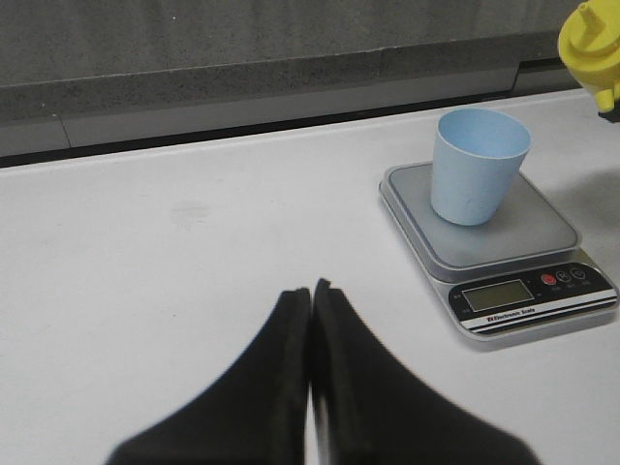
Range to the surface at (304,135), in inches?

approx. 23.8 inches

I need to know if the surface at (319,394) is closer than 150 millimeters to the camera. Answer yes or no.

yes

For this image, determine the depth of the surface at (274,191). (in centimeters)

approx. 51.9 centimeters

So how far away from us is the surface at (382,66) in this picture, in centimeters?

approx. 58.3 centimeters

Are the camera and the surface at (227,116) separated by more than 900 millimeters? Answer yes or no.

no

